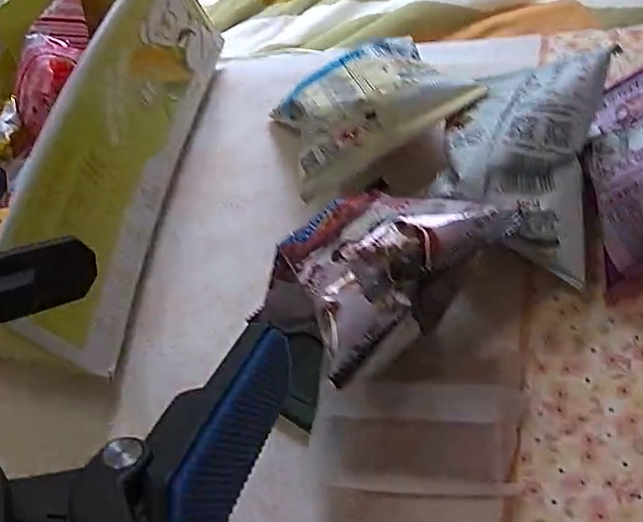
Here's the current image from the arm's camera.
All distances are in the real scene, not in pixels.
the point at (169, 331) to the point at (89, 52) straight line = 18.5 cm
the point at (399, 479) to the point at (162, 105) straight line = 30.0 cm
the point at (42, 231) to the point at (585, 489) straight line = 31.8 cm
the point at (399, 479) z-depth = 25.8 cm
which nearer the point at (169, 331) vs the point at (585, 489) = the point at (585, 489)
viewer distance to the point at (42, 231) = 30.8 cm
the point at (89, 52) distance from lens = 32.8 cm
